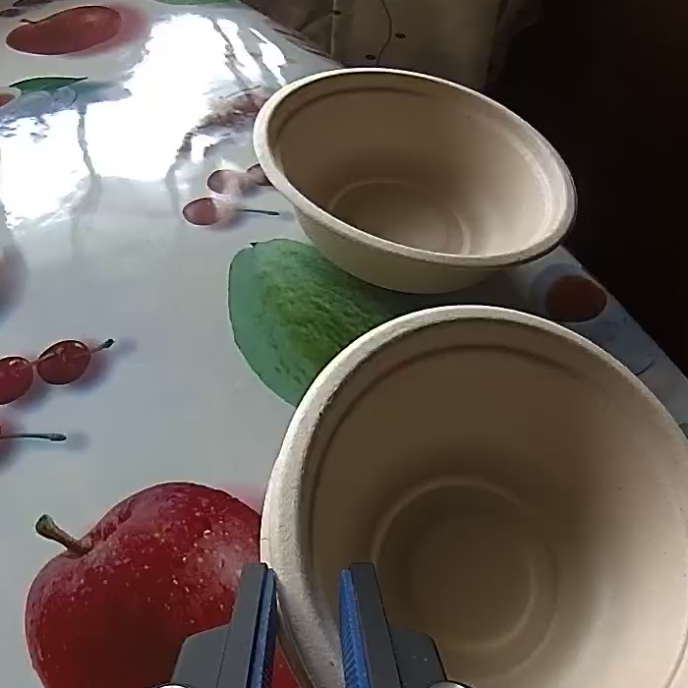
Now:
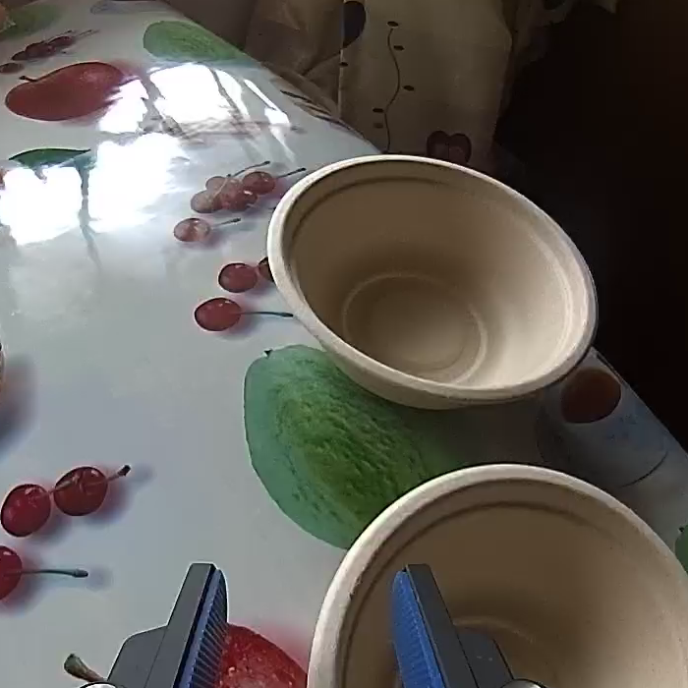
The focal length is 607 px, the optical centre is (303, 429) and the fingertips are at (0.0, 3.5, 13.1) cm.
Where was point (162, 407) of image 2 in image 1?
[148, 289]
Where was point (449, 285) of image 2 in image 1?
[433, 191]
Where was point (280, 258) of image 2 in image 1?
[266, 148]
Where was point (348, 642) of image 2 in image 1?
[312, 488]
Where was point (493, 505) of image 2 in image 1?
[467, 347]
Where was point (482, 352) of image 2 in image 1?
[465, 246]
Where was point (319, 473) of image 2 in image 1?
[301, 350]
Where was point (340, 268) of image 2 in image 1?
[325, 171]
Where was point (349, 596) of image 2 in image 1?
[309, 438]
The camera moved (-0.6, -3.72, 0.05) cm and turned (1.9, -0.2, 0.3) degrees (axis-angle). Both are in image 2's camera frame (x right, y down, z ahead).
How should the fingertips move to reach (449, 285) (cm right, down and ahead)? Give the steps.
Match in image 1: (433, 191)
Lens distortion: too large to triangulate
Depth by eye ≈ 27.0 cm
Right of the camera ≈ 6.8 cm
Down from the camera ≈ -6.7 cm
From the fingertips = (right, down, depth) - fingertips = (6.8, -6.7, 27.0) - (0.0, 3.5, 13.1) = (6.8, -10.2, 13.9) cm
Between the fingers? no
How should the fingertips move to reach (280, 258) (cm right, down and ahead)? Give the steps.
Match in image 1: (266, 148)
Lens distortion: too large to triangulate
Depth by eye ≈ 20.8 cm
Right of the camera ≈ -0.8 cm
Down from the camera ≈ -6.1 cm
From the fingertips = (right, down, depth) - fingertips = (-0.8, -6.1, 20.8) - (0.0, 3.5, 13.1) = (-0.8, -9.6, 7.7) cm
Between the fingers? no
